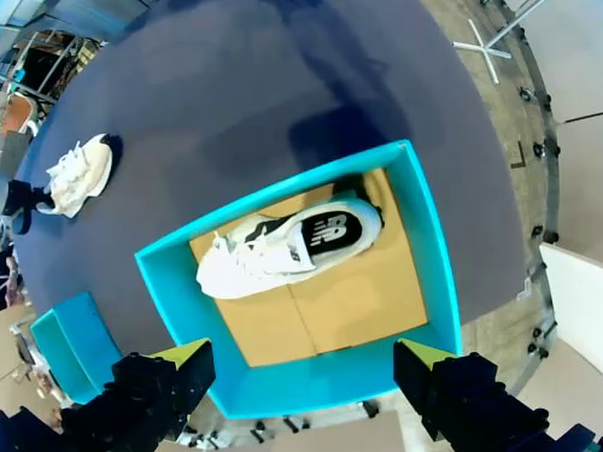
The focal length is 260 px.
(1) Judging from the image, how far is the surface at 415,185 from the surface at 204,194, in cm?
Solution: From the surface at 415,185 to the surface at 204,194 it is 33.7 cm.
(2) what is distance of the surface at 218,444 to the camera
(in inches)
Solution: Seen from the camera, the surface at 218,444 lies at a depth of 55.8 in.
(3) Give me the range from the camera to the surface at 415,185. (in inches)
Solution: The estimated depth of the surface at 415,185 from the camera is 10.3 in.
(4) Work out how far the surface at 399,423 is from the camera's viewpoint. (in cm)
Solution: From the lens, the surface at 399,423 is about 99.4 cm away.
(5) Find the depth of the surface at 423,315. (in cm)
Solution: In camera coordinates, the surface at 423,315 has a depth of 39.1 cm.
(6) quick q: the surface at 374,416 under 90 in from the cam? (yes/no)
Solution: yes
